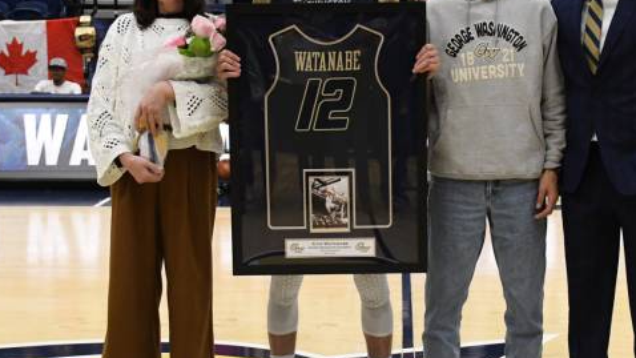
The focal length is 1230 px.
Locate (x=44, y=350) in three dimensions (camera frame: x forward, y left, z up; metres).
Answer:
(5.95, 1.28, -0.81)

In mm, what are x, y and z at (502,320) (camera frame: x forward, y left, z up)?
(6436, -970, -743)

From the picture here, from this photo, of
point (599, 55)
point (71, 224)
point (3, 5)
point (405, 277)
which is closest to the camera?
point (599, 55)

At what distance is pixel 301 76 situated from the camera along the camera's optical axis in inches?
174

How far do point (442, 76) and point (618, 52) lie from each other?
0.64 m

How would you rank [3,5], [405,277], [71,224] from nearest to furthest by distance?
[405,277], [71,224], [3,5]

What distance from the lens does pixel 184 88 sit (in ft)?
14.3

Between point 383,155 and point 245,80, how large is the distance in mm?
566

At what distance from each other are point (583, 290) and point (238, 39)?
1538mm

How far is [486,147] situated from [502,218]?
0.93 ft

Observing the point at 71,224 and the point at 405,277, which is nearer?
the point at 405,277

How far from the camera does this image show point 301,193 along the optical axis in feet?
14.7

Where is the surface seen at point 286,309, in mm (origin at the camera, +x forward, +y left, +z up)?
(4647, 115, -488)

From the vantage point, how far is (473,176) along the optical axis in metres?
4.39

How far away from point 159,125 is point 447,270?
117cm

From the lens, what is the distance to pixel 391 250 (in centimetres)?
446

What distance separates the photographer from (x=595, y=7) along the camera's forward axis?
428cm

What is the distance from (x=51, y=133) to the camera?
1082 cm

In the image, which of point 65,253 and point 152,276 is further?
point 65,253

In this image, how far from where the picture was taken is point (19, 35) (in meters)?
13.5

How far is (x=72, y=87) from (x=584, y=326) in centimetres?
828

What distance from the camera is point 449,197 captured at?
4495 mm

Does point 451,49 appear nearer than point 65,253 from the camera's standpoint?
Yes
